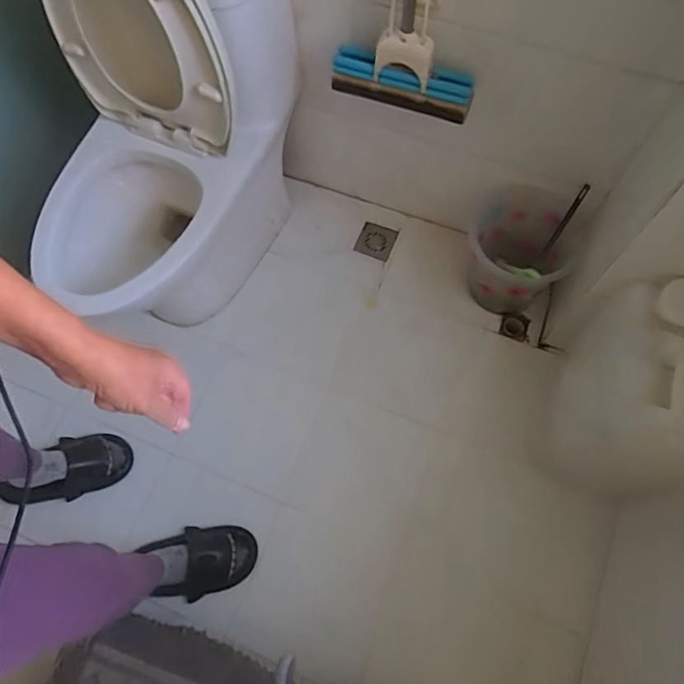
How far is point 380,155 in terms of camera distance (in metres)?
1.36

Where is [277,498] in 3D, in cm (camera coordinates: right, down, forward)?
(-15.3, 37.2, 124.4)

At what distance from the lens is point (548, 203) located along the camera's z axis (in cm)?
118.6

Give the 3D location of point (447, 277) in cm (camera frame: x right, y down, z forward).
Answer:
(27.6, -17.0, 137.8)

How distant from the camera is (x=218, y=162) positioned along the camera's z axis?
117.0cm

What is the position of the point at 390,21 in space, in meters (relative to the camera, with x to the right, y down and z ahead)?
(0.094, -0.626, 1.026)

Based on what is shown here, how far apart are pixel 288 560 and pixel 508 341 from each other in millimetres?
740

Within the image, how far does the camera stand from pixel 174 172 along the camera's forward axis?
3.844 ft

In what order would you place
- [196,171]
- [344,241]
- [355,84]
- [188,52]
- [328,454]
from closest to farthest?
[188,52], [355,84], [196,171], [328,454], [344,241]

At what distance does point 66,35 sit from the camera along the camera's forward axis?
0.97 m

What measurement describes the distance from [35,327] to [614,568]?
1184 mm

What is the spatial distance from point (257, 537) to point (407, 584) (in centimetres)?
35.7

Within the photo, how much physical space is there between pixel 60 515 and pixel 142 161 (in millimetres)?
811

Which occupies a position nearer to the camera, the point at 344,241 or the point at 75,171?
the point at 75,171

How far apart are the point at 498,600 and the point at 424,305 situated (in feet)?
2.33

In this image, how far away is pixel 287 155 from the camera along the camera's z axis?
4.787ft

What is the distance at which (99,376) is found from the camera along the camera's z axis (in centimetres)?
43.9

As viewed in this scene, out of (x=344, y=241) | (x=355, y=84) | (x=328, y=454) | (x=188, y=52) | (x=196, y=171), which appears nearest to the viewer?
(x=188, y=52)

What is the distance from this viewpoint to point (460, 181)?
1.31 meters

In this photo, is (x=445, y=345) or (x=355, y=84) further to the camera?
(x=445, y=345)

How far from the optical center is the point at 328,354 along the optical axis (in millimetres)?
1370

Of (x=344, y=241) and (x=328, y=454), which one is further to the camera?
(x=344, y=241)

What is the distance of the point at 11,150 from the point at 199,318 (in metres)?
0.54
